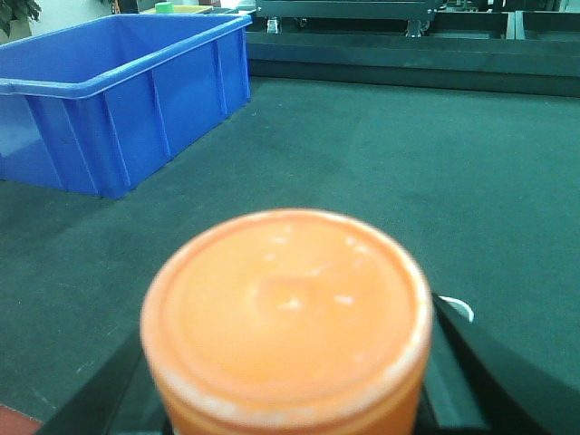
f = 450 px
Depth comparison of the point at (140, 414) and the point at (468, 196): the farther is the point at (468, 196).
The distance between the lens and the point at (504, 113) is 0.828 m.
The range from the camera to the point at (167, 198) is 0.646 m.
Seen from the camera, the point at (160, 72) lies at a depth of 0.680 m.
